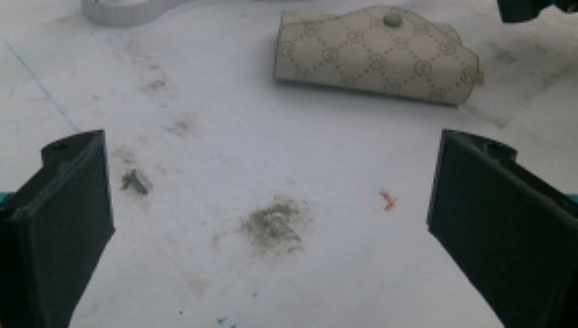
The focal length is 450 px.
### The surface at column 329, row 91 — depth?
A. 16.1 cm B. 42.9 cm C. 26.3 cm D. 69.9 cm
C.

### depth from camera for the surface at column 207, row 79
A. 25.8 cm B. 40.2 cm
A.

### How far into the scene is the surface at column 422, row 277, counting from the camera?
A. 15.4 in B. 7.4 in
B.

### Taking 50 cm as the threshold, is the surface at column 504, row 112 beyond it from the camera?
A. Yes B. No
B.

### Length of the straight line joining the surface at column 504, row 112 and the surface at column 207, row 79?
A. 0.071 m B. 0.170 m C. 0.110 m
B.

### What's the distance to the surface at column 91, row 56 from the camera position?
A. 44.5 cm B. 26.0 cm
B.

